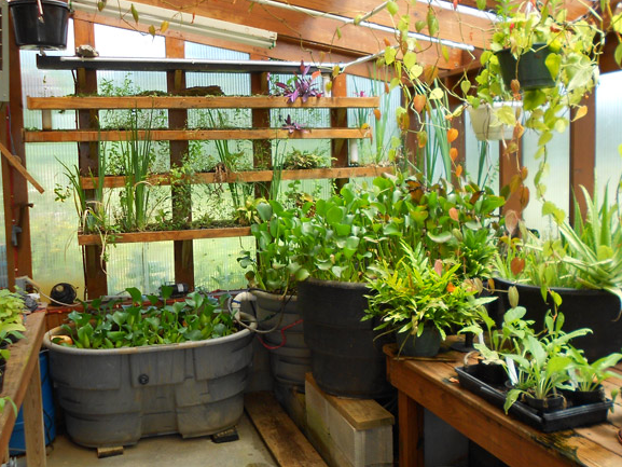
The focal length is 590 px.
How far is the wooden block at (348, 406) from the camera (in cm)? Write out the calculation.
Opposite edges: (304, 386), (394, 423)
Physical span ~ 36.5 cm
Span in the image = sqrt((394 - 304)**2 + (423 - 386)**2) = 97 px
Depth = focal length * physical span / span in the image = 590 * 36.5 / 97 = 222.0 cm
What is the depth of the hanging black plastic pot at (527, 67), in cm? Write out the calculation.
Opposite edges: (498, 60), (549, 52)
Physical span ~ 12.6 cm
Span in the image = sqrt((549 - 498)**2 + (60 - 52)**2) = 52 px
Depth = focal length * physical span / span in the image = 590 * 12.6 / 52 = 143.0 cm
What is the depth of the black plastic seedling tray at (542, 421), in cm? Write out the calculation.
Opposite edges: (458, 382), (607, 421)
Physical span ~ 37.6 cm
Span in the image = sqrt((607 - 458)**2 + (421 - 382)**2) = 154 px
Depth = focal length * physical span / span in the image = 590 * 37.6 / 154 = 144.1 cm
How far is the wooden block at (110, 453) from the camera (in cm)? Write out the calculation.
Opposite edges: (95, 453), (124, 451)
Physical span ~ 13.4 cm
Span in the image = sqrt((124 - 95)**2 + (453 - 451)**2) = 29 px
Depth = focal length * physical span / span in the image = 590 * 13.4 / 29 = 272.6 cm
